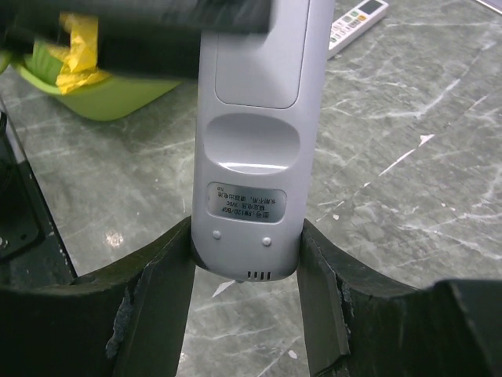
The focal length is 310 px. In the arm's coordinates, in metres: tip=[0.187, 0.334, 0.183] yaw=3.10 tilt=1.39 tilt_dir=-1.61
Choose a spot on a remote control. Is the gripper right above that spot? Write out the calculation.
Remote control: at (250, 156)
Spot straight below the gripper: (245, 225)
Error right in the picture ≈ 0.006 m
Error up in the picture ≈ 0.004 m
Picture right, in the arm's axes = (cos(yaw), sin(yaw)) = (cos(3.10), sin(3.10)) = (-0.999, 0.042)
Picture up, in the arm's axes = (-sin(yaw), cos(yaw)) = (-0.042, -0.999)
Move = error right × picture right + error up × picture up = 0.006 × (-0.999, 0.042) + 0.004 × (-0.042, -0.999) = (-0.006, -0.004) m
Target = tip + move = (0.187, 0.334) + (-0.006, -0.004) = (0.181, 0.330) m
Length of the move = √((-0.006)² + (-0.004)²) = 0.007 m
Lined up (within 0.02 m)? 0.007 < 0.02, so yes
